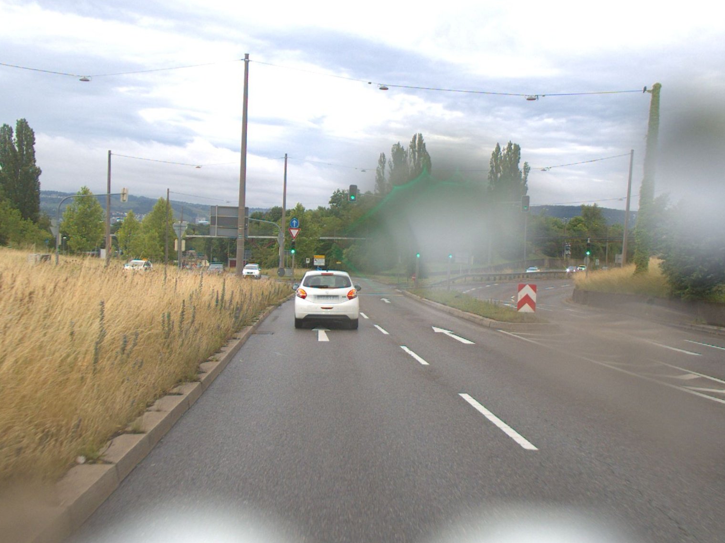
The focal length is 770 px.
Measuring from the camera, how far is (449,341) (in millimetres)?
16662

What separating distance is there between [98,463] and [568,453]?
12.6 feet

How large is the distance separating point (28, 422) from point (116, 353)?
2.25 meters

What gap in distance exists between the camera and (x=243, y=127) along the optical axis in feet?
132

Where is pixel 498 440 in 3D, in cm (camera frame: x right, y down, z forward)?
(125, 148, 707)

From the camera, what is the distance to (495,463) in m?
6.14

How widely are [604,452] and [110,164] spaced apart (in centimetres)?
6963

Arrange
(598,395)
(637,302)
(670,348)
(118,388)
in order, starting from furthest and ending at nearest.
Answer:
(637,302) → (670,348) → (598,395) → (118,388)

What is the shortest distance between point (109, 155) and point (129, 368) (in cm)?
6727

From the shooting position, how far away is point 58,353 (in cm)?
734

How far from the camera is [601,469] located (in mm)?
6177

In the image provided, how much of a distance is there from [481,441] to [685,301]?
26.9m

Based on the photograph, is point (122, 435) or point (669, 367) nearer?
point (122, 435)

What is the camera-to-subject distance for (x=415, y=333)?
18.6 meters

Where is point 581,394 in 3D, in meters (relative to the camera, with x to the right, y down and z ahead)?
(2.77, 1.49, 9.71)

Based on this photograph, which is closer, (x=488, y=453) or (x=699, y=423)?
(x=488, y=453)

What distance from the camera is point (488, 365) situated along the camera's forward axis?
12581 mm

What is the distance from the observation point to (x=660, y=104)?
42.1m

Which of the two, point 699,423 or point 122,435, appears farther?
point 699,423

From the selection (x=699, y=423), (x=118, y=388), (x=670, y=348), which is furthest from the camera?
(x=670, y=348)

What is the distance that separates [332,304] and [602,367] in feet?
26.0

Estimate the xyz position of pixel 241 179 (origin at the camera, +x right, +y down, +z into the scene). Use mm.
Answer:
(-6377, -4573, 40304)

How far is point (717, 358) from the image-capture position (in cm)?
1524
